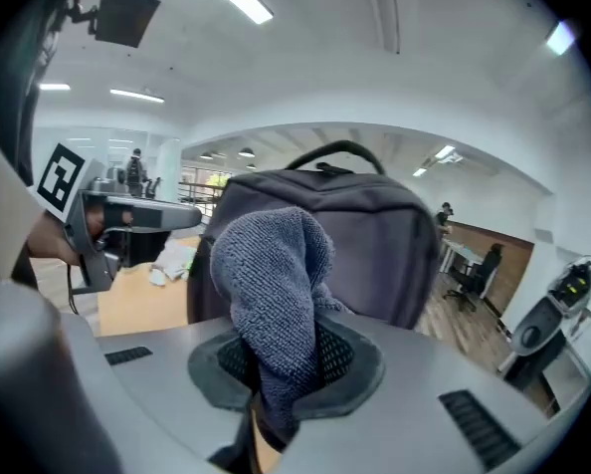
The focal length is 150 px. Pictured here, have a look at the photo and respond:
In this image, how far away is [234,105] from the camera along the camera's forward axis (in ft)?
7.432

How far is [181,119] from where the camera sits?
2.890 meters

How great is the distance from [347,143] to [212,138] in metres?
3.911

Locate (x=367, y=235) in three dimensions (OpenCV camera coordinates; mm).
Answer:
(64, -1, 128)

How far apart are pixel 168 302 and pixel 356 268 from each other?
53.5 centimetres

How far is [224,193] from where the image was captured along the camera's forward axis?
0.213 m

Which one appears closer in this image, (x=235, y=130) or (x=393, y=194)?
(x=393, y=194)

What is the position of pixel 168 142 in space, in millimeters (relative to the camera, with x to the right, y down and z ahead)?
(-3667, -2711, 3088)

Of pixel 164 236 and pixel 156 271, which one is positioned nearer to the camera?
pixel 164 236

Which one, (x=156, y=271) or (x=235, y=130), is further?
(x=235, y=130)

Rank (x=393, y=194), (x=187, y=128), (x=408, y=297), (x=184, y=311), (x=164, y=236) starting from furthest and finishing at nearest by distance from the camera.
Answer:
1. (x=187, y=128)
2. (x=184, y=311)
3. (x=164, y=236)
4. (x=393, y=194)
5. (x=408, y=297)

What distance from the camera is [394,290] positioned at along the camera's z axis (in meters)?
0.096

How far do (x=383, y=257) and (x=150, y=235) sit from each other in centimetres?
24.2

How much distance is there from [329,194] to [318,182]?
0.046m

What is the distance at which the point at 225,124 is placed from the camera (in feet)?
8.168

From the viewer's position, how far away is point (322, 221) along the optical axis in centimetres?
16.4

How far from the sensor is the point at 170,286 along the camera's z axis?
42.2 centimetres

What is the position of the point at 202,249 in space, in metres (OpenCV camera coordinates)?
(-0.119, 0.017, 0.174)

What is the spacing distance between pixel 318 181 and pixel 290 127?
2.497 metres

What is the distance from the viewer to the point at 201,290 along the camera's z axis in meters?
0.168

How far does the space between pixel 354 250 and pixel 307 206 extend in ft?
0.285

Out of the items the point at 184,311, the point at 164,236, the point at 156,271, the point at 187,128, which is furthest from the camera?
the point at 187,128

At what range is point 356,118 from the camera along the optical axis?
1.538m
